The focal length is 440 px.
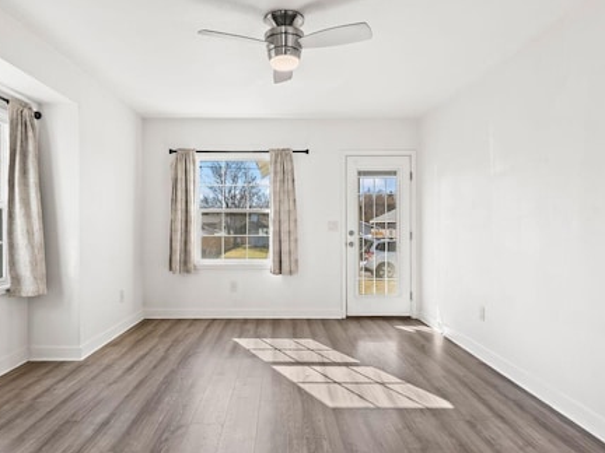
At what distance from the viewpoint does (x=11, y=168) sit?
3.42 m

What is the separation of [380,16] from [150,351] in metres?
3.40

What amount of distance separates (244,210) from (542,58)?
11.8 ft

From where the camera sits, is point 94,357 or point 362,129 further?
point 362,129

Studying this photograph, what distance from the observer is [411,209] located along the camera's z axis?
5.75 meters

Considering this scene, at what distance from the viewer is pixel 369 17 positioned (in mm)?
2891

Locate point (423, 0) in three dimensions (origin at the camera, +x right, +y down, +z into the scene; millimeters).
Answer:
(724, -1368, 2704)

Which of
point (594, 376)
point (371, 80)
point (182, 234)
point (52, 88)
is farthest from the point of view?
point (182, 234)

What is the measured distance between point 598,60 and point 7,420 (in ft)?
13.4

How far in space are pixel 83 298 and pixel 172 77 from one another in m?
2.16

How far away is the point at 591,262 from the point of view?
8.91 feet

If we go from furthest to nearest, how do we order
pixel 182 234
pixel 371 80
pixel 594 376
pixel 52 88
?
1. pixel 182 234
2. pixel 371 80
3. pixel 52 88
4. pixel 594 376

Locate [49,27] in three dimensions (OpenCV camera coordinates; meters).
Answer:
(-1.75, -1.38, 2.91)

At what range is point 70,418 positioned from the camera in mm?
2643

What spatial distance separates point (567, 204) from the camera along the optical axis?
9.59 ft

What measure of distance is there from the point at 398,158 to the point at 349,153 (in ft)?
2.08

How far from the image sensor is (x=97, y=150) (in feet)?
13.6

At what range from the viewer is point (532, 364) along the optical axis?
3293 mm

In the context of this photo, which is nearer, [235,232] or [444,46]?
[444,46]

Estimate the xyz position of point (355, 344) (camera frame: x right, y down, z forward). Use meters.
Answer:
(0.51, 1.17, 4.47)

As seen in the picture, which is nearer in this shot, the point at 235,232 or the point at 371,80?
the point at 371,80

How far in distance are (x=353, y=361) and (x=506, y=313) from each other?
1.30 metres

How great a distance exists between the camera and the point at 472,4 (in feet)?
9.09
